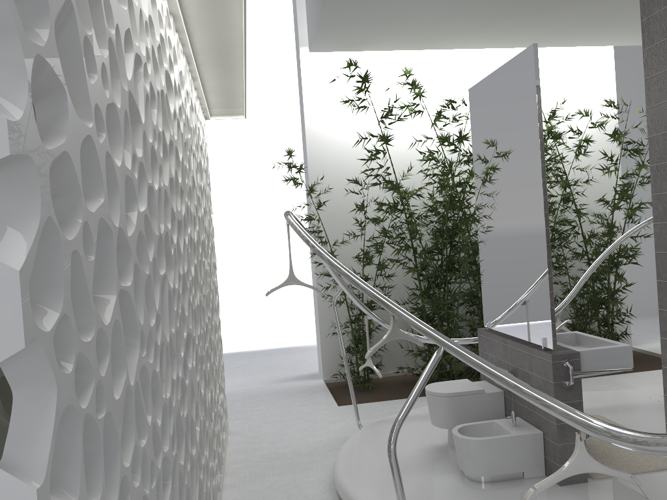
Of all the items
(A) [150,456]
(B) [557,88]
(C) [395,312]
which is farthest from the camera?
(B) [557,88]

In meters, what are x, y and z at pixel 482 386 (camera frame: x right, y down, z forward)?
(1.19, 1.09, 4.60)

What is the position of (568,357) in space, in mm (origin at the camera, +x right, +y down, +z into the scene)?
(1510, 691, 3704)

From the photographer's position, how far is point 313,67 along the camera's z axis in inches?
299

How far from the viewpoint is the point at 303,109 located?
25.0 ft

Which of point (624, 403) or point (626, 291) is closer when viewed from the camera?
point (624, 403)

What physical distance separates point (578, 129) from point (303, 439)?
523 cm

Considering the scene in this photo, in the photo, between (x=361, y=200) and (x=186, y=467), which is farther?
(x=361, y=200)

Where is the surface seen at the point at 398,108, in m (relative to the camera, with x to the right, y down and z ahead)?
(0.88, -1.90, 7.76)

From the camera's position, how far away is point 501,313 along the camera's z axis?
176 inches

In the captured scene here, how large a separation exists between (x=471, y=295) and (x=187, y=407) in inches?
201

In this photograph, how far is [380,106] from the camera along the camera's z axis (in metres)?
7.72

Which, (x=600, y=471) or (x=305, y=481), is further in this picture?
(x=305, y=481)

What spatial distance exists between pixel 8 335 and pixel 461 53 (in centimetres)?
794

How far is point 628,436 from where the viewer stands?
5.38ft

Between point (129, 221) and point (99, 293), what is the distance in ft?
1.23

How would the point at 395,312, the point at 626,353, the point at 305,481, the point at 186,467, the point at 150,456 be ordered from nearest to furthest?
the point at 150,456 → the point at 186,467 → the point at 395,312 → the point at 626,353 → the point at 305,481

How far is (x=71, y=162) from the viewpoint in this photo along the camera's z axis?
107cm

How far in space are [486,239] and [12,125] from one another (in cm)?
420

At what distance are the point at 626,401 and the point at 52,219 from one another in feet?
18.4

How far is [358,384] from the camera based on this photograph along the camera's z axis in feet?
23.1

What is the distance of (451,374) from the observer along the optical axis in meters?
6.89

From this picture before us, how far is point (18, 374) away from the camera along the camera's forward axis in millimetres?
846
